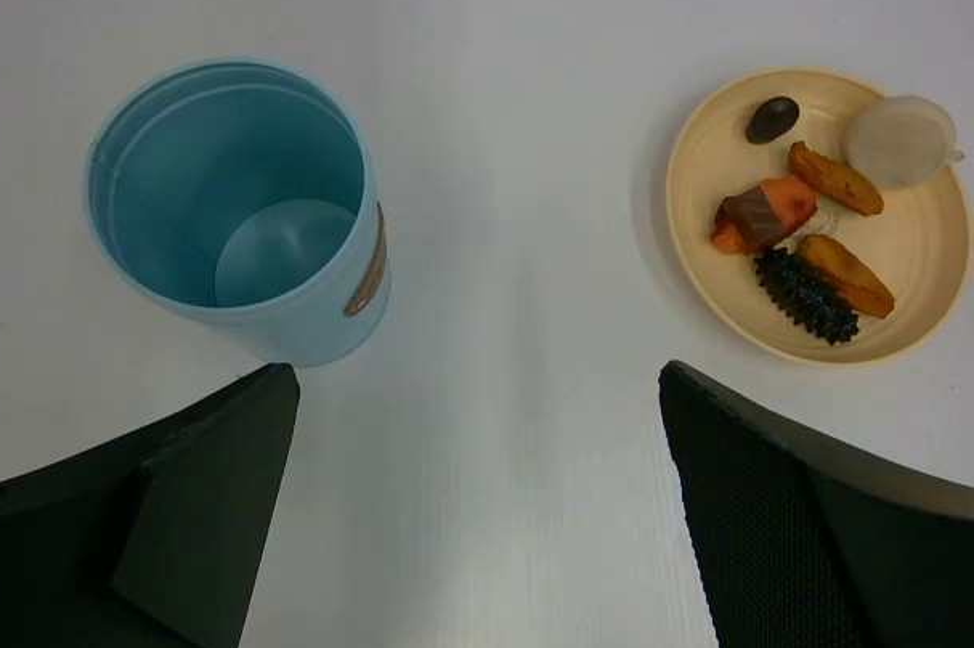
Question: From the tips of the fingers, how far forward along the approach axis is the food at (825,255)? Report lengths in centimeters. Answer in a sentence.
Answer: To be level with the food at (825,255), the gripper must still advance 19.0 centimeters.

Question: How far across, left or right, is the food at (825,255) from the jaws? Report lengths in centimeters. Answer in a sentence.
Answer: The arm's lateral step to align the jaws with the food at (825,255) is 21.9 centimeters to the right.

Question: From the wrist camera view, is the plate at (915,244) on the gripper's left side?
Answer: No

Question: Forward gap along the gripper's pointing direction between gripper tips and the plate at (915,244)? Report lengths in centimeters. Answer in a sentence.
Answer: The along-axis distance from the fingertips to the plate at (915,244) works out to 21.0 centimeters.

